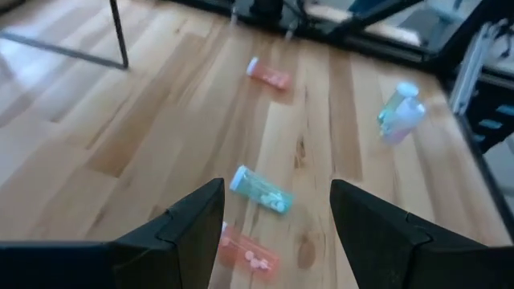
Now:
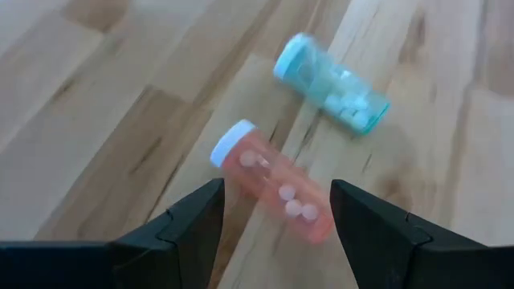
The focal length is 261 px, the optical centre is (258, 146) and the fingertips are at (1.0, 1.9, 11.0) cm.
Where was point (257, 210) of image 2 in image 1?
[235, 270]
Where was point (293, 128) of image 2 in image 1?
[246, 217]
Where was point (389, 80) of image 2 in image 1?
[291, 179]
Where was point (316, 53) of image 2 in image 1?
[251, 174]
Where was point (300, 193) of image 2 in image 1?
[257, 253]
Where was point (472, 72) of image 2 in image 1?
[332, 167]
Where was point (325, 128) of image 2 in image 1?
[263, 214]
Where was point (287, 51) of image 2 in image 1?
[237, 176]
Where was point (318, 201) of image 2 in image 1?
[268, 257]
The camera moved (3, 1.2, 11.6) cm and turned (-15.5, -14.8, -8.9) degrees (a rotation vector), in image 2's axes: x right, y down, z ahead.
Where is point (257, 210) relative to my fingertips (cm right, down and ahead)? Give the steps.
Same point in image 1: (235, 270)
Lens distortion: small
Without the rotation = (235, 270) rotated by (15.5, 14.8, 8.9) degrees = (290, 192)
Disparity in x = 290 - 257 = 33 px
Pixels from centre = 290 - 258 = 32 px
Depth = (focal length × move right - pixels from centre × move ahead) / disparity = (261 × 3 - 32 × 11.6) / 33 = (783 - 371.2) / 33 = 411.8 / 33 = 12.5 cm
Right of the camera = (x - centre x) × depth / focal length = (257 - 258) × 12.5 / 261 = 0.0 cm
Down from the camera = (y - centre y) × depth / focal length = (210 - 146) × 12.5 / 261 = 3.1 cm
Offset = (right, down, depth) - fingertips = (0.0, 3.1, 12.5) - (1.0, 1.9, 11.0) = (-1.0, 1.2, 1.5) cm
Would the fingertips close on that exact spot? maybe
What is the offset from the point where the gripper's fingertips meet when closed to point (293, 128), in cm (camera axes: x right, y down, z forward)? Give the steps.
Same point in image 1: (246, 217)
Lens distortion: small
Without the rotation = (246, 217) rotated by (15.5, 14.8, 8.9) degrees = (308, 148)
Disparity in y = 148 - 128 = 20 px
Pixels from centre = 148 - 146 = 2 px
Depth = (focal length × move down - pixels from centre × move ahead) / disparity = (261 × 1.2 - 2 × 11.6) / 20 = (313.2 - 23.2) / 20 = 290 / 20 = 14.5 cm
Right of the camera = (x - centre x) × depth / focal length = (293 - 258) × 14.5 / 261 = 1.9 cm
Down from the camera = (y - centre y) × depth / focal length = (128 - 146) × 14.5 / 261 = -1.0 cm
Offset = (right, down, depth) - fingertips = (1.9, -1.0, 14.5) - (1.0, 1.9, 11.0) = (0.9, -2.9, 3.5) cm
Would the fingertips close on that exact spot? no
